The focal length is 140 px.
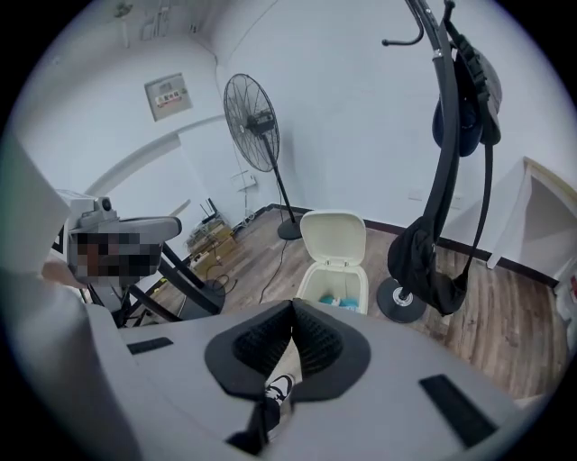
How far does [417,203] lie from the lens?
2.510ft

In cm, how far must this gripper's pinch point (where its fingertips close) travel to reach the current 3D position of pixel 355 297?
60.4

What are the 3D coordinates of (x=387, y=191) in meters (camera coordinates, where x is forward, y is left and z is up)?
(0.894, -0.729, 0.310)

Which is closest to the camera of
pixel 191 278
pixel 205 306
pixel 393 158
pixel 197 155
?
pixel 393 158

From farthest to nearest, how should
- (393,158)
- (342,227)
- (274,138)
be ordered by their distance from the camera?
(274,138), (393,158), (342,227)

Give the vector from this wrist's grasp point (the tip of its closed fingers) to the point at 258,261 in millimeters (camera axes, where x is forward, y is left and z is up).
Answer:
(1207, 318, -240)

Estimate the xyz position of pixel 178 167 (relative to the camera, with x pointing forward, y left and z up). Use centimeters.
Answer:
(132.9, 139.8, 80.0)

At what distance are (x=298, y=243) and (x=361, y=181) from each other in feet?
2.619

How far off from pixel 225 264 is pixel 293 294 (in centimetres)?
90.2

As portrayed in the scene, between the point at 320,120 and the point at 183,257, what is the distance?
229.2 cm

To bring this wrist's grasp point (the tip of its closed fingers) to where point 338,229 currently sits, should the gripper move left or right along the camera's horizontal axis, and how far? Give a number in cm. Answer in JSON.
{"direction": "right", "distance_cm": 14.5}

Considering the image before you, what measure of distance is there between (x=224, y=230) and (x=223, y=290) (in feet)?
2.683

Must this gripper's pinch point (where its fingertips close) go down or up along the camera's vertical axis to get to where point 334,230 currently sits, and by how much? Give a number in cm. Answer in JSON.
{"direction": "up", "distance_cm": 5.6}

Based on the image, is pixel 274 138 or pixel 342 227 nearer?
pixel 342 227

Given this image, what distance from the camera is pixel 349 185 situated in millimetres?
1107

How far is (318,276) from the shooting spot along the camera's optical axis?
1.806 ft

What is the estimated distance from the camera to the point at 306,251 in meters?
1.229

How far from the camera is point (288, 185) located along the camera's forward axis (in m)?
1.668

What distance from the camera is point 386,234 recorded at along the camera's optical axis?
1063 mm

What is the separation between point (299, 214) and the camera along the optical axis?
1.764 metres

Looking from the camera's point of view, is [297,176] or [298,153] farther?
[297,176]

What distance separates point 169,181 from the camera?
130.8 centimetres

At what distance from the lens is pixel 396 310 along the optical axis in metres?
0.570

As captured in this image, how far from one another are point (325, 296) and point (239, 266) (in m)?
0.976

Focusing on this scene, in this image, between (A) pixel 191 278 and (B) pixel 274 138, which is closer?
(B) pixel 274 138

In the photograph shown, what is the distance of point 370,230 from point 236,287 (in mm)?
1327

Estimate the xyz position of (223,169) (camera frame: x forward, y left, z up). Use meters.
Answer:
(1.645, 0.920, 0.844)
